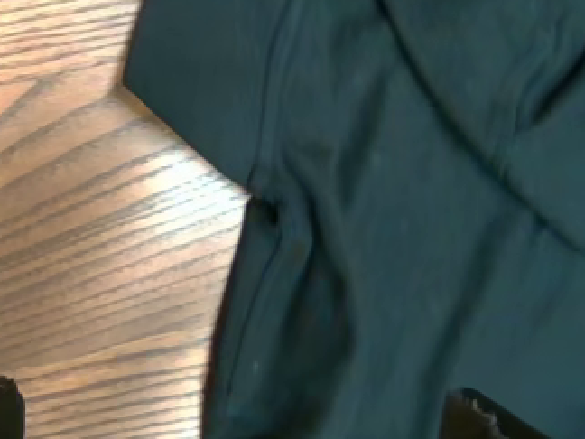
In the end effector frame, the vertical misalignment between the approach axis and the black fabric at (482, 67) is 0.009 metres up.
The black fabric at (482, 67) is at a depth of 0.270 metres.
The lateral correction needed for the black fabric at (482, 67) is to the right.
